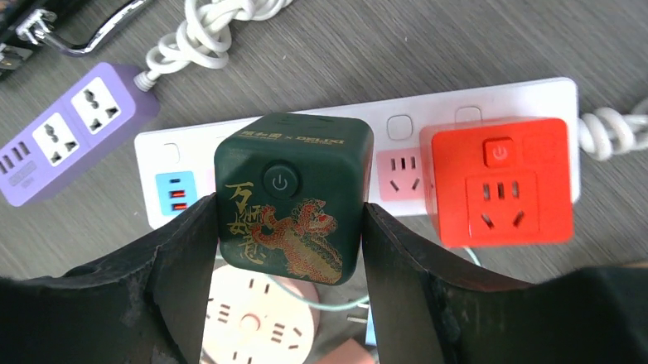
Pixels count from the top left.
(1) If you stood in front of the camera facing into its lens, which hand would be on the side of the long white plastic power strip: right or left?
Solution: right
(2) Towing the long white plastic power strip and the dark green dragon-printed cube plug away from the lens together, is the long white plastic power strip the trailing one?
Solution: no
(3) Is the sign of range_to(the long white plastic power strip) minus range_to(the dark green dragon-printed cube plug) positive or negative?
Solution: positive
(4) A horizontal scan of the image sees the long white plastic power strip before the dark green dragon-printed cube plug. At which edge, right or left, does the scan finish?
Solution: right
